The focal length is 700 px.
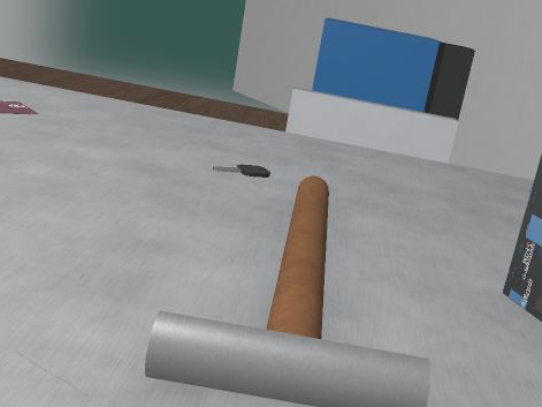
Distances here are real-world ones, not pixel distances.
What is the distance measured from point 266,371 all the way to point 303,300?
2.18 inches

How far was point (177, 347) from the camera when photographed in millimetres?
272

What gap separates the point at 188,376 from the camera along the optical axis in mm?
274

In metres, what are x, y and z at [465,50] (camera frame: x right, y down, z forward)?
(0.729, -0.575, 2.599)

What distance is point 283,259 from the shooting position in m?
0.384

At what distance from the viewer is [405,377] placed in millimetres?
270

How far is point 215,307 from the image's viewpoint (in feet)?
1.172

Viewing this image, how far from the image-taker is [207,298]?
36.6 centimetres

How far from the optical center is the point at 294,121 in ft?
6.729

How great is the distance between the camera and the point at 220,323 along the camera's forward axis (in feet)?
0.925

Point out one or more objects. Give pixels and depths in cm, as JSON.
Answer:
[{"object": "key", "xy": [246, 170], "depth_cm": 62.9}, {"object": "hammer", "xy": [292, 340], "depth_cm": 27.7}]

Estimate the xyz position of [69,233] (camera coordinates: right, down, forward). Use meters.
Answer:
(-0.118, 0.018, 0.423)

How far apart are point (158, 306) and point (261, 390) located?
0.309 feet
